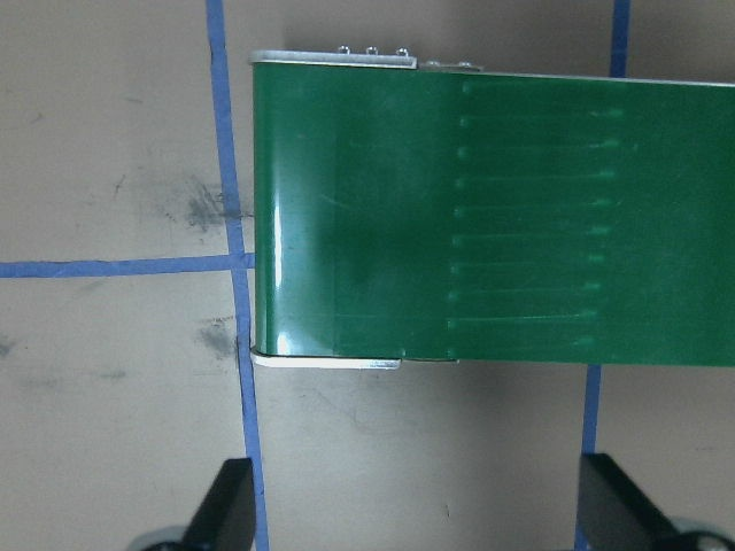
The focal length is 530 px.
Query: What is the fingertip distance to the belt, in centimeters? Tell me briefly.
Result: Close to 15.7 centimeters.
